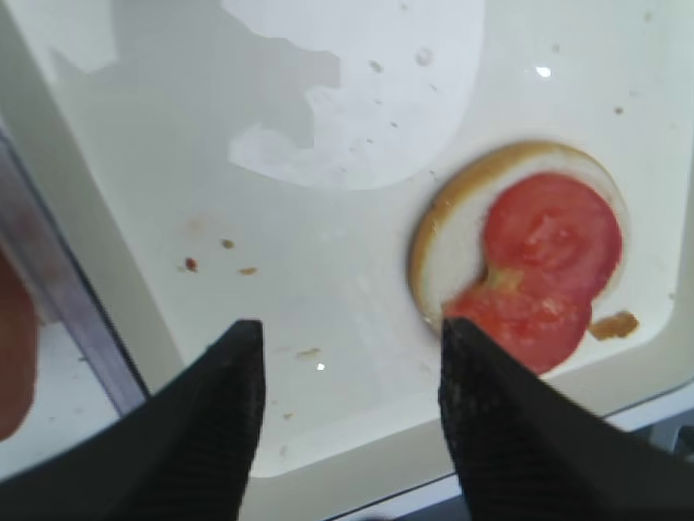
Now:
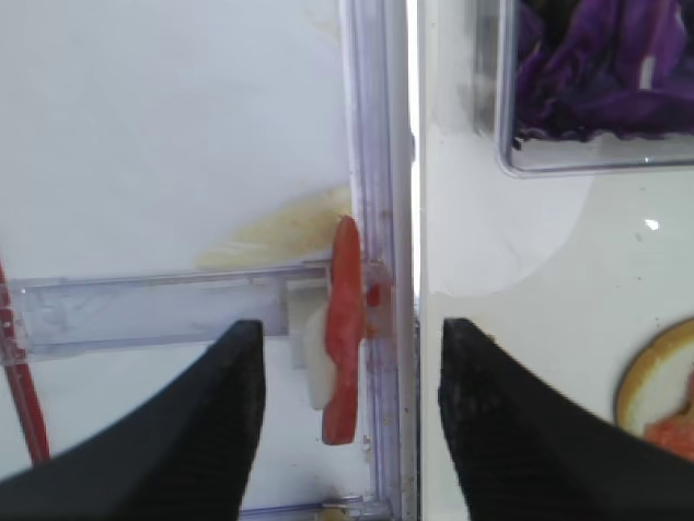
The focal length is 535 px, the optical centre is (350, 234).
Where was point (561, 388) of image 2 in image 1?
[337, 282]
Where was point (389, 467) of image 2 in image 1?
hidden
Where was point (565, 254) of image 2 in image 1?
[283, 110]
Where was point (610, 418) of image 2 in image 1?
[409, 303]
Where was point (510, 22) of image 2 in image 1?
out of view
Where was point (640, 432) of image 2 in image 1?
[439, 314]
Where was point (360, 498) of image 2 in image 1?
hidden
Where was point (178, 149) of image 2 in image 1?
out of view
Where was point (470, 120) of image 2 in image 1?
out of view
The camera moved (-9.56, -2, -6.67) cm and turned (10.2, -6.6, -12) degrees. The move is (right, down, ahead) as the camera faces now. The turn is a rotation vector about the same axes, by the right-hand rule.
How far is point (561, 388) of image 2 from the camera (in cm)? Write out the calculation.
In image 1: (337, 282)
Lens distortion: small
With the camera's turn undone = (337, 282) rotated by (-10.2, 6.6, 12) degrees = (379, 383)
Disparity in x = 379 - 561 = -182 px
Pixels from centre = 379 - 350 = 29 px
Depth = (focal length × move right - pixels from centre × move ahead) / disparity = (535 × (-9.56) - 29 × (-6.67)) / (-182) = (-5114.6 - (-193.43)) / (-182) = -4921.17 / (-182) = 27.0 cm
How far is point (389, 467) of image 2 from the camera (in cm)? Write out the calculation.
In image 1: hidden, so can't triangulate
Depth by eye ≈ 28.6 cm
